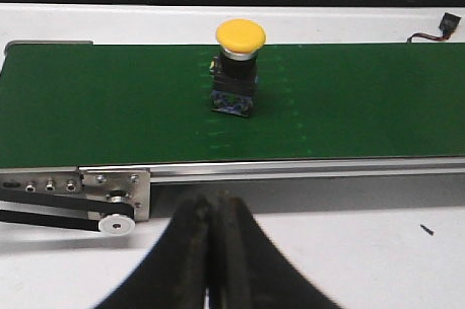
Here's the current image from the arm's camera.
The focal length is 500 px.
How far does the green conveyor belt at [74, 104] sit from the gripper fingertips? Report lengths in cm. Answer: 32.4 cm
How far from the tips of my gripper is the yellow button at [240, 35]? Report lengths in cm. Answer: 28.9 cm
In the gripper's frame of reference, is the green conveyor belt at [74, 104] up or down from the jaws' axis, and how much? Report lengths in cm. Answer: 6.3 cm down
